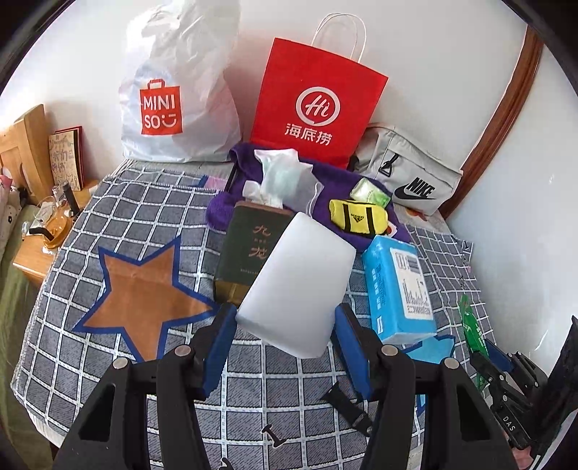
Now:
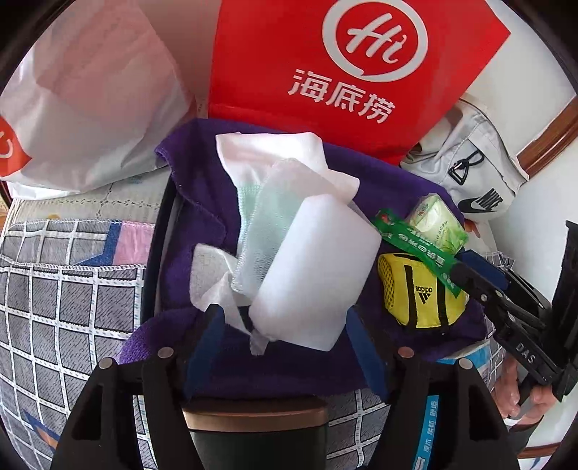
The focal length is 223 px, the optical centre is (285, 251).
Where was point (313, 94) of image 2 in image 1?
[294, 134]
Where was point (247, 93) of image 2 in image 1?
[267, 133]
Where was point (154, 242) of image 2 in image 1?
[231, 175]
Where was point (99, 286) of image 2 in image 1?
[195, 194]
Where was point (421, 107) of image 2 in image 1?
[346, 134]
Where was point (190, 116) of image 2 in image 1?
[242, 141]
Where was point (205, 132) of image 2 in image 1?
[249, 148]
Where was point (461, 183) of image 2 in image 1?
[389, 176]
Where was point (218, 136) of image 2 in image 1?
[255, 150]
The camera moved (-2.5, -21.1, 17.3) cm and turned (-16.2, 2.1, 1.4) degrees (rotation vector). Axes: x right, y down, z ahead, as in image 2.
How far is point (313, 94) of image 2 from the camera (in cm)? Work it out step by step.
Same point in image 1: (294, 134)
Lens distortion: too large to triangulate
Depth ≈ 14.9 cm
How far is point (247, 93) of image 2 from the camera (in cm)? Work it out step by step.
Same point in image 1: (267, 133)
Lens distortion: too large to triangulate
Depth ≈ 14.9 cm
